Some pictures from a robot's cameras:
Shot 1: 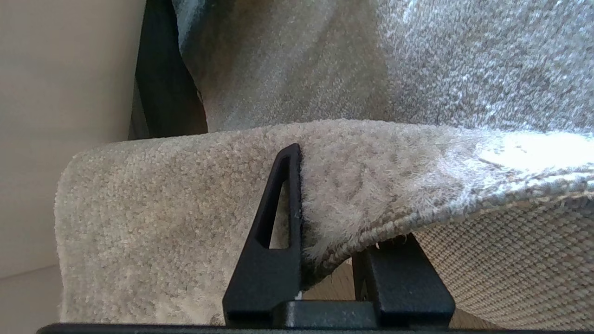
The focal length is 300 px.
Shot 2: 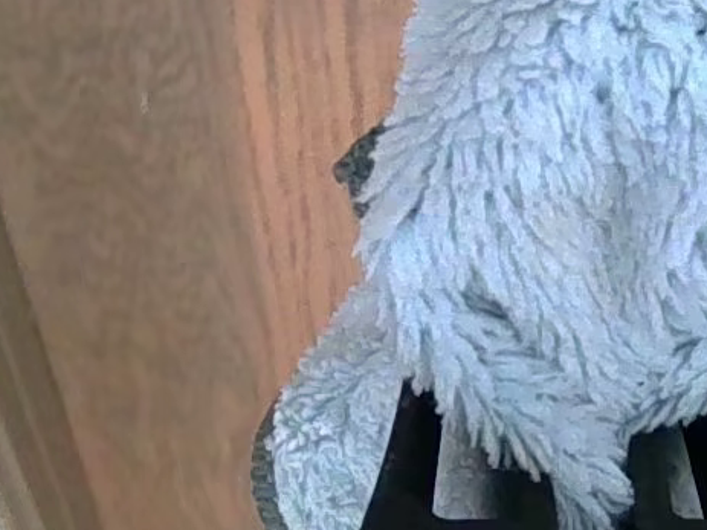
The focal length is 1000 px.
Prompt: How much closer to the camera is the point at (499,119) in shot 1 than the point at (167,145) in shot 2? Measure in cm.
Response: 35.2 cm

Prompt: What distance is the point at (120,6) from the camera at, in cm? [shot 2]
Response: 49.2 cm

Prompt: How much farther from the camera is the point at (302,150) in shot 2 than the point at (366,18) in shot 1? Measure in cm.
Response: 26.6 cm

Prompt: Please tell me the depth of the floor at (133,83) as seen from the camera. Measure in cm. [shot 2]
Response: 51.4 cm

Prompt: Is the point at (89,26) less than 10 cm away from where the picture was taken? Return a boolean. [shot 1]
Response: False

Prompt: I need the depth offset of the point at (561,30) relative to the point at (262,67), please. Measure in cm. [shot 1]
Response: -25.1 cm

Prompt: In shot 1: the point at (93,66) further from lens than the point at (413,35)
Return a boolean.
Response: True

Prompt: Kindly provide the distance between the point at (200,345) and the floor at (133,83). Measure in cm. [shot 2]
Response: 17.0 cm

